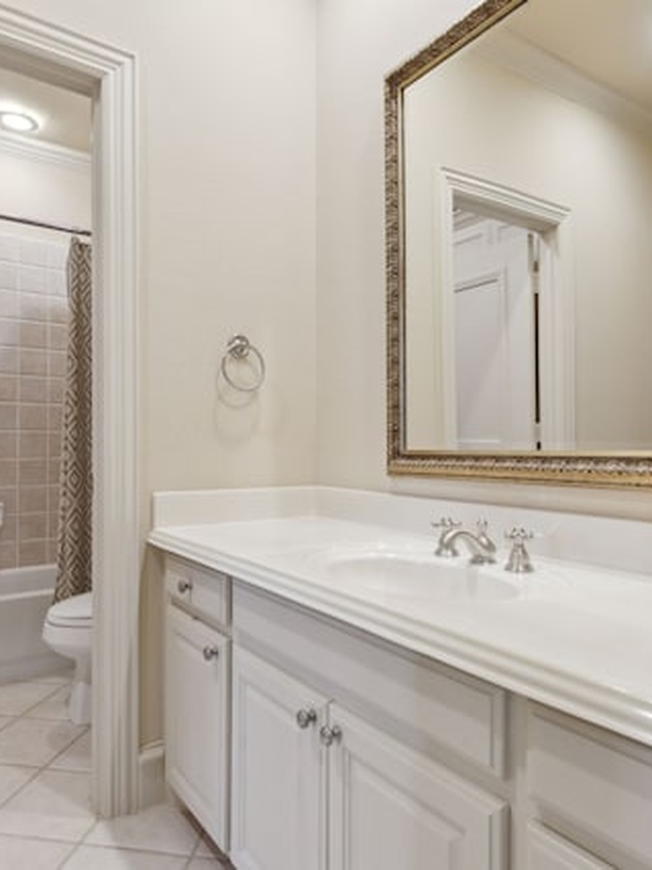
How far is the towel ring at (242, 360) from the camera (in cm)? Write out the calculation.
Edges: (242, 334), (242, 393)
Real span ≈ 17.9 cm
Span in the image = 393 - 334 = 59 px
Focal length ≈ 600 px
Distance from the camera = focal length × real span / span in the image = 600 × 17.9 / 59 = 182.0 cm
